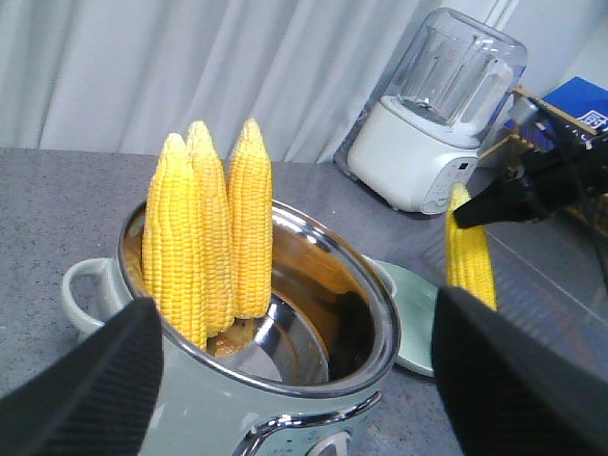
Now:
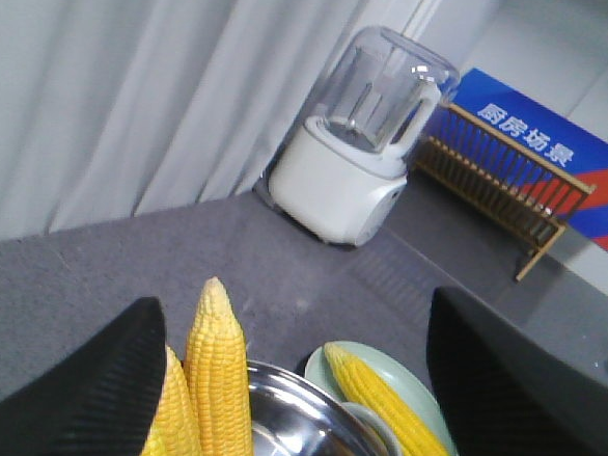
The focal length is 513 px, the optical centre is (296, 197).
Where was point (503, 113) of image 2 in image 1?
[605, 119]
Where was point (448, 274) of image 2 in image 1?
[525, 258]
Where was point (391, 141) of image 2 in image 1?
[462, 117]
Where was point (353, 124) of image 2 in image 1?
[426, 101]
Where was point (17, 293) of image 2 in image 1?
[130, 181]
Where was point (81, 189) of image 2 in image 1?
[185, 119]
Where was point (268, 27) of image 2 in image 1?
[344, 3]
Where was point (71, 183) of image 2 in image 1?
[178, 113]
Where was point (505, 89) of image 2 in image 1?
out of view
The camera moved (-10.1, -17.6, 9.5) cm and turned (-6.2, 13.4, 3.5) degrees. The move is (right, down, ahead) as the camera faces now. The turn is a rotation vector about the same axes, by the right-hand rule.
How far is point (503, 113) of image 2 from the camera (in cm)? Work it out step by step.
Match in image 1: (605, 119)
Lens distortion: small
With the camera's turn undone = (605, 119) rotated by (6.2, -13.4, -3.5) degrees = (458, 58)
Disparity in y = 58 - 113 = -55 px
Pixels from centre = 58 - 197 = -139 px
Depth = (focal length * move down - pixels from centre * move ahead) / disparity = (513 * (-17.6) - (-139) * 9.5) / (-55) = (-9028.8 - (-1320.5)) / (-55) = -7708.3 / (-55) = 140.2 cm
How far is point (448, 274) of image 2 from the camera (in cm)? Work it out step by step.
Match in image 1: (525, 258)
Lens distortion: small
With the camera's turn undone = (525, 258) rotated by (6.2, -13.4, -3.5) degrees = (393, 190)
Disparity in y = 190 - 274 = -84 px
Pixels from centre = 190 - 197 = -7 px
Depth = (focal length * move down - pixels from centre * move ahead) / disparity = (513 * (-17.6) - (-7) * 9.5) / (-84) = (-9028.8 - (-66.5)) / (-84) = -8962.3 / (-84) = 106.7 cm
